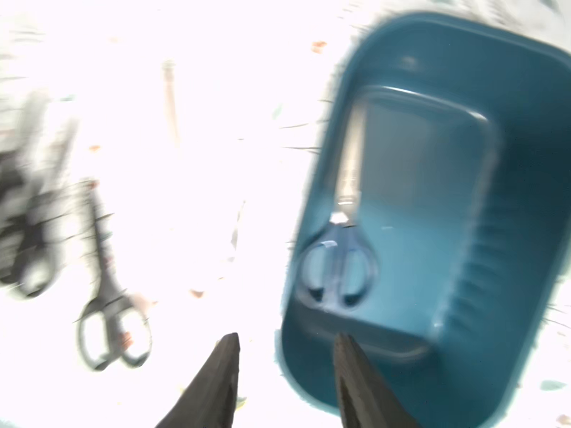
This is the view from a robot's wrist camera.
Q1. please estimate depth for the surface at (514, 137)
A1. About 0.186 metres from the camera.

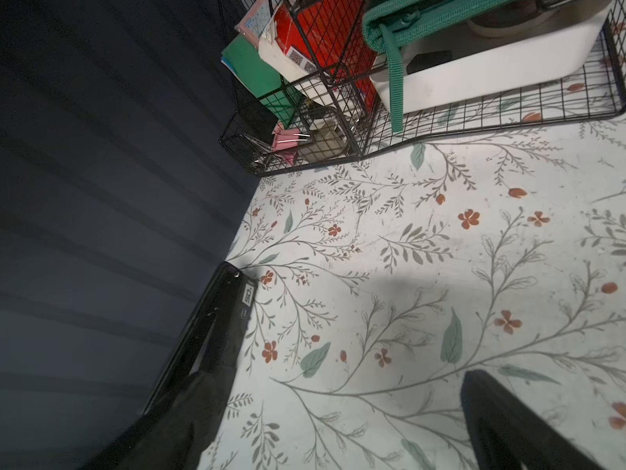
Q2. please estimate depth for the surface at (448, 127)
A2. About 0.262 metres from the camera.

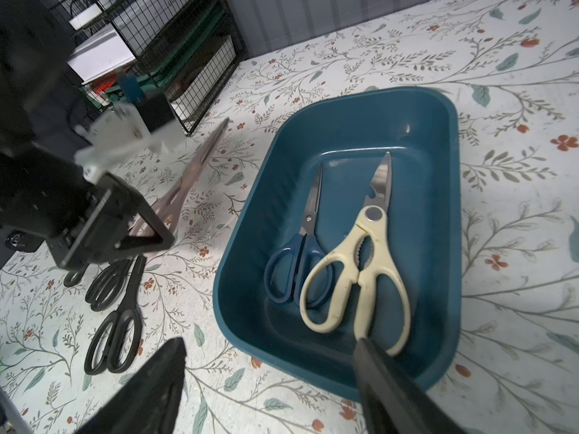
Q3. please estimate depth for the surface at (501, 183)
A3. About 0.230 metres from the camera.

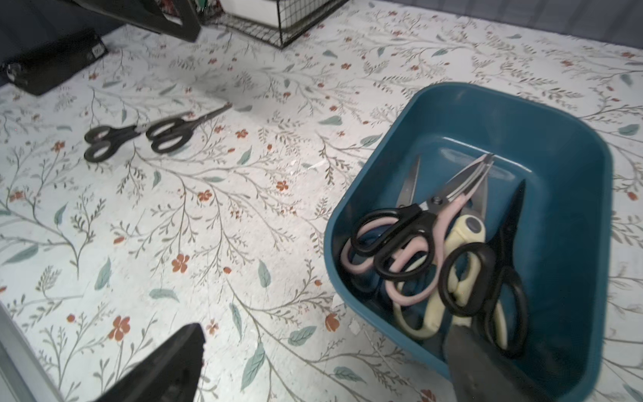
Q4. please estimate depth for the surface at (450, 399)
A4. About 0.187 metres from the camera.

